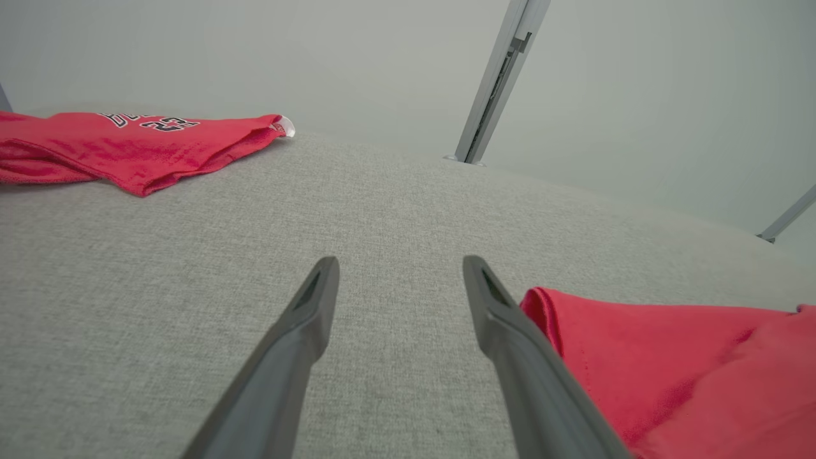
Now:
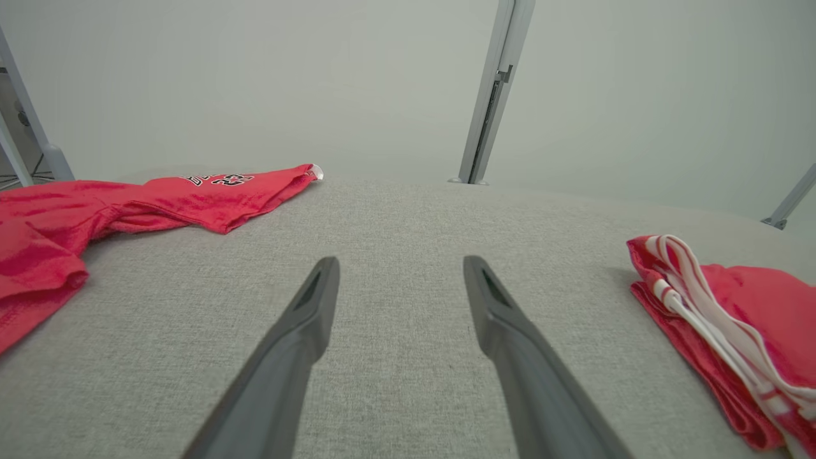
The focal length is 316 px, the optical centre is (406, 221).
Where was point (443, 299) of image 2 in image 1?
[433, 320]
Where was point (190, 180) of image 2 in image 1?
[110, 118]
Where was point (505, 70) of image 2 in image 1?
[522, 37]
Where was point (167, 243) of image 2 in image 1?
[58, 202]
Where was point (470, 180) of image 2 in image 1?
[467, 159]
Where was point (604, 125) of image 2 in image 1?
[617, 115]
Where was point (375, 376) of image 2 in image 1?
[324, 445]
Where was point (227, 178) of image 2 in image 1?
[163, 122]
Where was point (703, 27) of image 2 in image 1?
[740, 21]
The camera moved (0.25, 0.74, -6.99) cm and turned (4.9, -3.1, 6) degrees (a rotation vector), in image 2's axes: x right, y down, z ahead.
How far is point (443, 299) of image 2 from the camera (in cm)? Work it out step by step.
Same point in image 1: (433, 320)
Lens distortion: small
Without the rotation = (433, 320) rotated by (-4.9, 3.1, -6) degrees = (463, 347)
Shift in y = 347 - 299 = 48 px
Pixels from centre = 347 - 221 = 126 px
Depth = (focal length * move down - pixels from centre * move ahead) / shift = (316 * 0.74 - 126 * (-6.99)) / 48 = (233.84 - (-880.74)) / 48 = 1114.58 / 48 = 23.2 cm
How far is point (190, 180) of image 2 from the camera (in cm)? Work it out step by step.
Same point in image 1: (110, 118)
Lens distortion: too large to triangulate
Estimated depth ~ 31.2 cm
